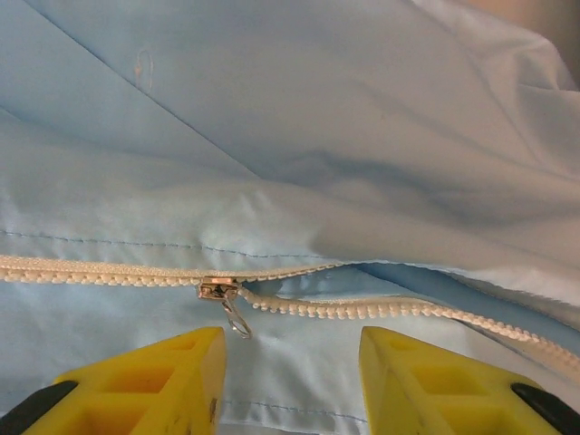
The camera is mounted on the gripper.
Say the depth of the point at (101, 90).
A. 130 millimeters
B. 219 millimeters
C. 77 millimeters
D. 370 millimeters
A
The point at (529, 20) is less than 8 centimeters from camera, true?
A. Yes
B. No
B
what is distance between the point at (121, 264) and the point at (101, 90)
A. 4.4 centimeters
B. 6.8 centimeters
B
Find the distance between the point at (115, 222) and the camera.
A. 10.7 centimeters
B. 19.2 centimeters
A
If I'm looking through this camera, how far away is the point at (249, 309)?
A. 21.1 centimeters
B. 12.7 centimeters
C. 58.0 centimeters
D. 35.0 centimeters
B
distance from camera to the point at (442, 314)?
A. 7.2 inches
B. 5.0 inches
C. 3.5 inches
B
